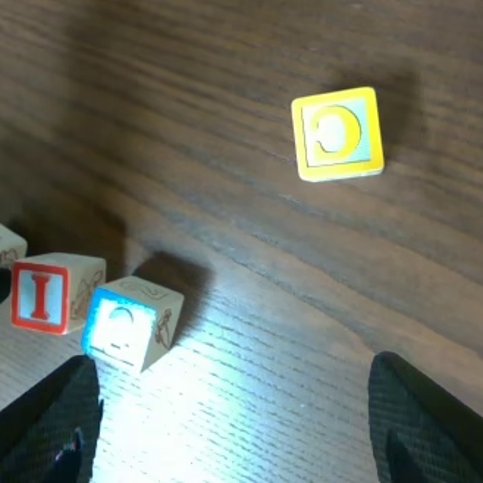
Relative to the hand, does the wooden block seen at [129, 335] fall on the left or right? Left, I think.
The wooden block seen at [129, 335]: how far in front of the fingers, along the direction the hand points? Close to 3.3 in.
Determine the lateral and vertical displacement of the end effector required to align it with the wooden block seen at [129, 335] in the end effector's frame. Move 1.6 in to the left and 2.1 in down.
